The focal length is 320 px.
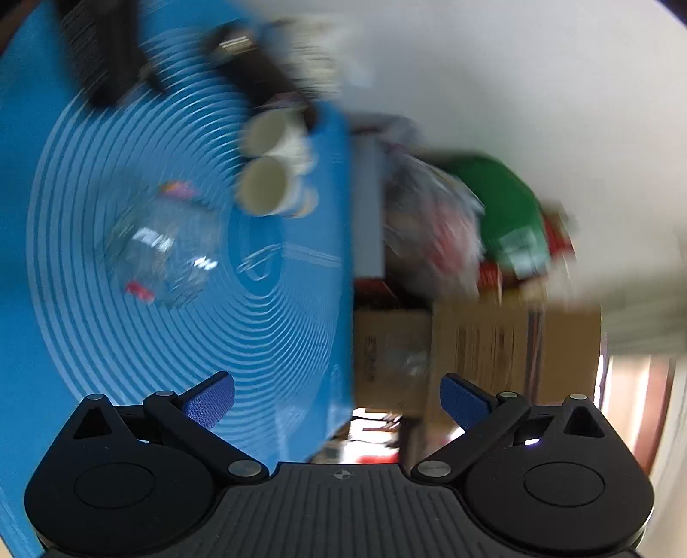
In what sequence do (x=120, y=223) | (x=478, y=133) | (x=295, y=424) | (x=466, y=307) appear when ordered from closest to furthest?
1. (x=120, y=223)
2. (x=295, y=424)
3. (x=466, y=307)
4. (x=478, y=133)

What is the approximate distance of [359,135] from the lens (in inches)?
27.62

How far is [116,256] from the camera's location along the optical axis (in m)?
0.191

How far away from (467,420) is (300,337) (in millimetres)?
390

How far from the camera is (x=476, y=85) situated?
488 millimetres

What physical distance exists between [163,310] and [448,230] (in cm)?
63.1

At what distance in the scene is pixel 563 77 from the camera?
0.385 meters

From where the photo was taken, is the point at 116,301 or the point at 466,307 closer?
the point at 116,301

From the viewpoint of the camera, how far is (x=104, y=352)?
0.186 m

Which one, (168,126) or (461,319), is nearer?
(168,126)

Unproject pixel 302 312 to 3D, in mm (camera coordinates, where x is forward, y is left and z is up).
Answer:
(485, 62, -16)

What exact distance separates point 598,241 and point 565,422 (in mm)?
2044

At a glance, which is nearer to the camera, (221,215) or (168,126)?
(168,126)

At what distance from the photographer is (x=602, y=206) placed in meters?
0.984

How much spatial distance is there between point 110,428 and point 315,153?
534 millimetres

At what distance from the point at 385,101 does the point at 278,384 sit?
595mm

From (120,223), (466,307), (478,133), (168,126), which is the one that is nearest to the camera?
(120,223)

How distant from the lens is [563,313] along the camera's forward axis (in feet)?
1.685

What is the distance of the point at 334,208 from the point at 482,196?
1.399 feet

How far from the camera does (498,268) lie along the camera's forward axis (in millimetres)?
990

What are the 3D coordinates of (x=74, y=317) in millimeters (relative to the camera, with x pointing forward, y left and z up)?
(162, 184, -10)

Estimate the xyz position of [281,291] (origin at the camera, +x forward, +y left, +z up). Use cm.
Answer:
(42.6, 8.2, 1.4)

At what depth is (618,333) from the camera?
2.100 m
